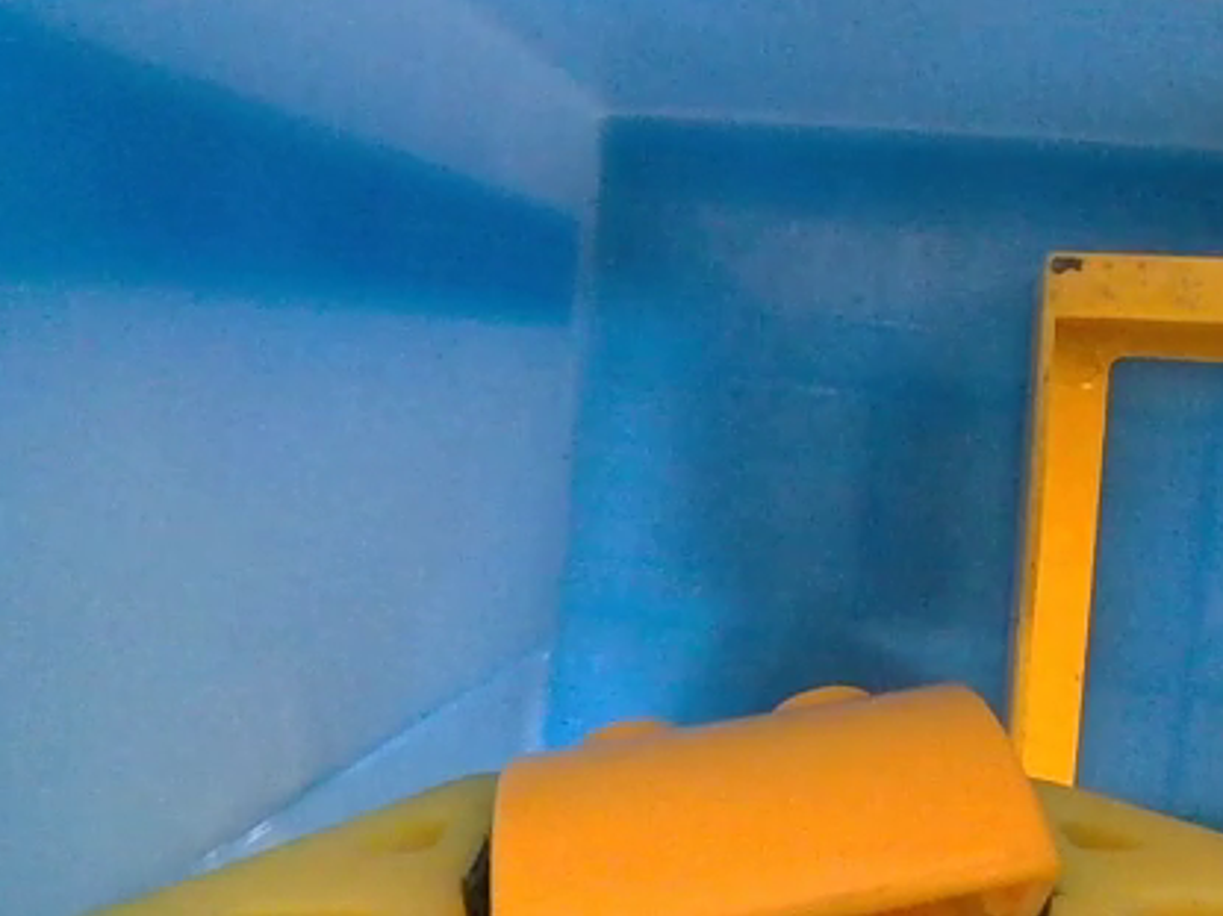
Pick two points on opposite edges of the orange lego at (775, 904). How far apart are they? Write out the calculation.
True size: about 3.2 cm
Endpoints: (493, 911), (1044, 898)
Size in the image = sqrt((1044 - 493)^2 + (911 - 898)^2) = 551 px
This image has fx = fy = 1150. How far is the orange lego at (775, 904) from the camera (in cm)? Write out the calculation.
Depth = focal length * true size / size in the image = 1150 * 3.2 / 551 = 6.7 cm
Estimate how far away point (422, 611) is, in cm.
12.7
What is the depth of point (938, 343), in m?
0.15
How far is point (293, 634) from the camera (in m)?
0.11
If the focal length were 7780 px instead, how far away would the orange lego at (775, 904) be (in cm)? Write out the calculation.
Depth = focal length * true size / size in the image = 7780 * 3.2 / 551 = 45.2 cm
